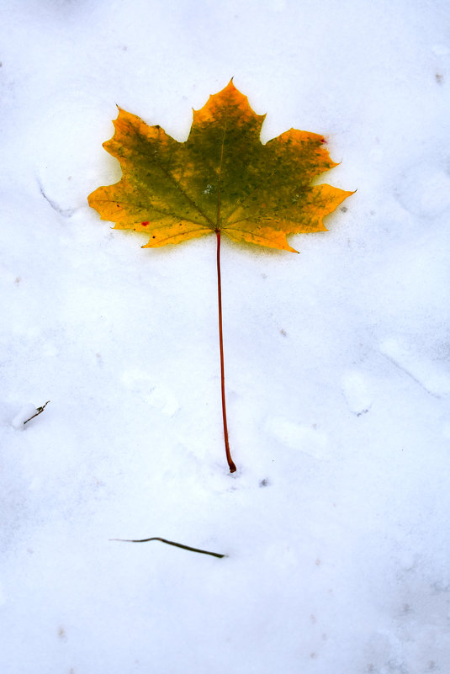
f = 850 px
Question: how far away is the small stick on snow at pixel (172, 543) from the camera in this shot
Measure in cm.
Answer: 39.5 centimeters.

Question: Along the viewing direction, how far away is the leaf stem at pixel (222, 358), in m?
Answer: 0.408 meters.

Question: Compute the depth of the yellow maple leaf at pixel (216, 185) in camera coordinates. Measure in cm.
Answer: 41.2 centimeters.

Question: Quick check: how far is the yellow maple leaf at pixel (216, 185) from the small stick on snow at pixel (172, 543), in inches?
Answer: 6.8 inches.

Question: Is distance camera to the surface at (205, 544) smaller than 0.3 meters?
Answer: Nope.

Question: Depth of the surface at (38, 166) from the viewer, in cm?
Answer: 43.9 centimeters.

